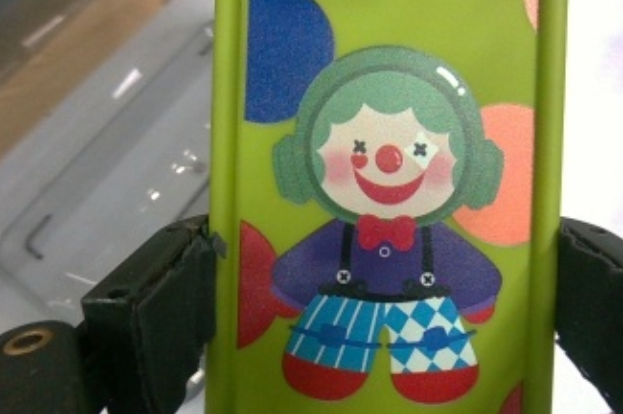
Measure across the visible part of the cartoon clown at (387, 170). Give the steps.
True size: about 6.1 cm
Endpoints: (385, 352), (390, 46)
Size in the image = sqrt((390 - 385)^2 + (352 - 46)^2) = 306 px
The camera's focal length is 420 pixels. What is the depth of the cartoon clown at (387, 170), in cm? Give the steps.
Depth = focal length * true size / size in the image = 420 * 6.1 / 306 = 8.4 cm
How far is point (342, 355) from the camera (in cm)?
8.4
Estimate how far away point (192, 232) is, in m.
0.081
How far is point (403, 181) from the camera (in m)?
0.082
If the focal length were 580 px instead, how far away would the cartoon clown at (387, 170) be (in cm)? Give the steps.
Depth = focal length * true size / size in the image = 580 * 6.1 / 306 = 11.6 cm
